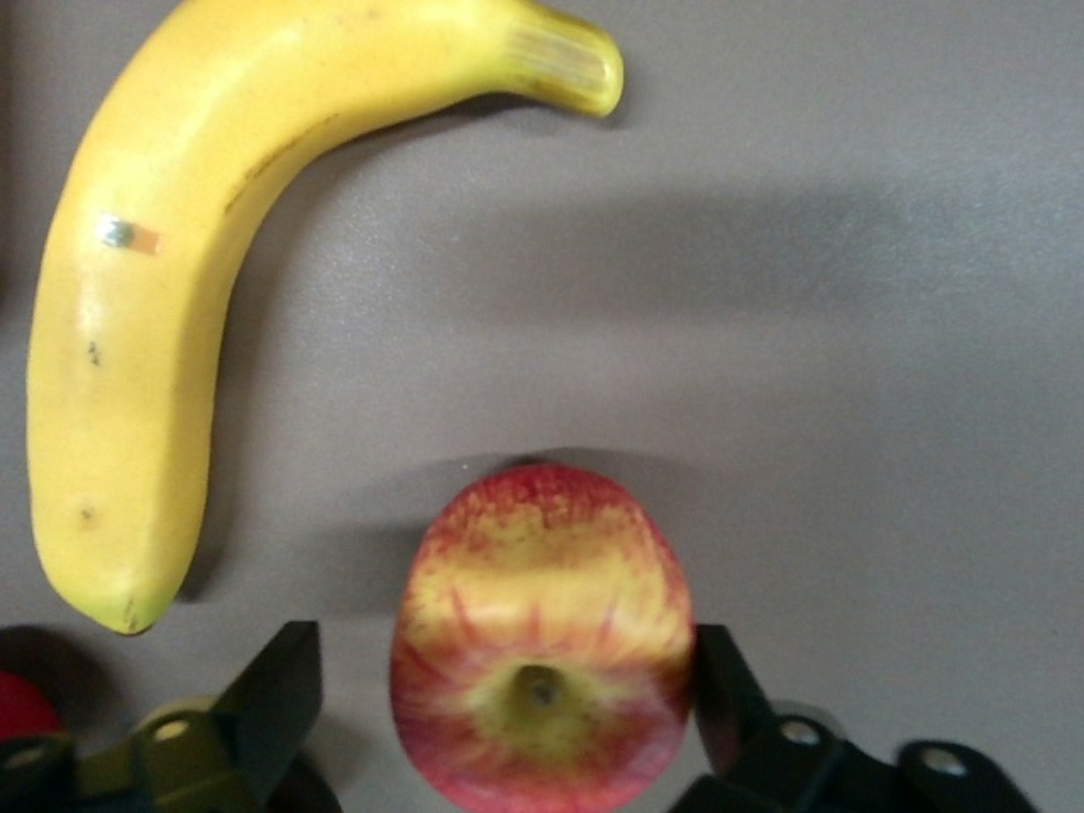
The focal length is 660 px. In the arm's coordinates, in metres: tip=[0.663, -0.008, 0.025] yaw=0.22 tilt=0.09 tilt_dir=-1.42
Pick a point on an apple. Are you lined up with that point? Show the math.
Apple: at (542, 664)
Where the gripper would land: (506, 661)
Gap right in the image ≈ 0.011 m
Gap up in the image ≈ 0.020 m
Image right, in the arm's axes = (cos(yaw), sin(yaw)) = (cos(0.22), sin(0.22)) = (0.976, 0.218)
Image up, in the arm's axes = (-sin(yaw), cos(yaw)) = (-0.218, 0.976)
Move = gap right * image right + gap up * image up = 0.011 * (0.976, 0.218) + 0.020 * (-0.218, 0.976) = (0.006, 0.022) m
Goal = tip + move = (0.663, -0.008) + (0.006, 0.022) = (0.669, 0.014) m
Length of the move = sqrt(0.006^2 + 0.022^2) = 0.023 m
Lined up (within 0.02 m)? 0.023 >= 0.02, so no
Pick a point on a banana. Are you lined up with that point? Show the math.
Banana: at (205, 287)
Where the gripper would land: (506, 661)
Gap right in the image ≈ -0.064 m
Gap up in the image ≈ 0.094 m
Image right, in the arm's axes = (cos(yaw), sin(yaw)) = (cos(0.22), sin(0.22)) = (0.976, 0.218)
Image up, in the arm's axes = (-sin(yaw), cos(yaw)) = (-0.218, 0.976)
Move = gap right * image right + gap up * image up = -0.064 * (0.976, 0.218) + 0.094 * (-0.218, 0.976) = (-0.083, 0.078) m
Goal = tip + move = (0.663, -0.008) + (-0.083, 0.078) = (0.580, 0.070) m
Length of the move = sqrt((-0.083)^2 + 0.078^2) = 0.114 m
Lined up (within 0.02 m)? 0.114 >= 0.02, so no
